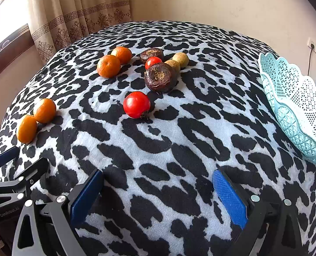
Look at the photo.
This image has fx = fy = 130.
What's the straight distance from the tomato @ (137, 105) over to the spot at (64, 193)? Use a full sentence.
Between the tomato @ (137, 105) and the spot at (64, 193), the distance is 11.6cm.
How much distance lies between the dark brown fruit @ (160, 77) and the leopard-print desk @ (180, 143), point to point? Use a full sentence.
In the real scene, the dark brown fruit @ (160, 77) and the leopard-print desk @ (180, 143) are separated by 8.5cm, point to point.
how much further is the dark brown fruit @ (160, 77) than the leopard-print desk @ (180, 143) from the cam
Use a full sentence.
Compared with the leopard-print desk @ (180, 143), the dark brown fruit @ (160, 77) is farther from the lens by 3.3cm.
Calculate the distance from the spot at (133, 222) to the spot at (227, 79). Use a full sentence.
Between the spot at (133, 222) and the spot at (227, 79), the distance is 21.8cm.
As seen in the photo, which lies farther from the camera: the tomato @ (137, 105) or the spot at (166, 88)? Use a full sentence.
When the tomato @ (137, 105) and the spot at (166, 88) are compared by camera distance, the farther is the spot at (166, 88).
